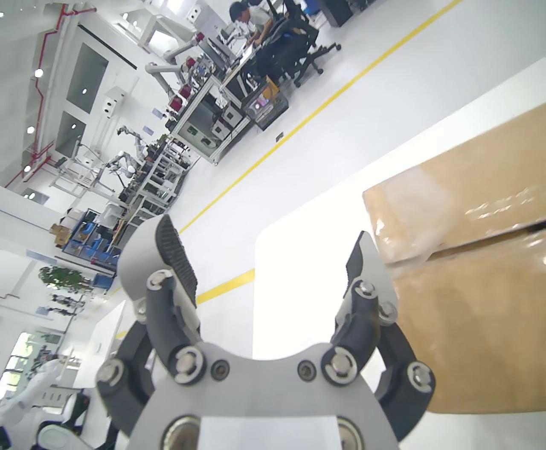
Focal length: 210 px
Input: Using depth, how far is point (354, 115) from point (130, 287)? [m]
Output: approx. 1.90 m
Input: Find the distance between point (235, 224) and point (227, 283). [m]
Output: approx. 0.63 m
Input: does the camera sit more than 0.04 m from point (130, 287)
Output: yes
Input: What's the depth of point (354, 115) in this frame? [m]
Output: approx. 1.57 m
Input: How far does point (116, 202) sit from point (411, 220)? [m]
Output: approx. 5.64 m
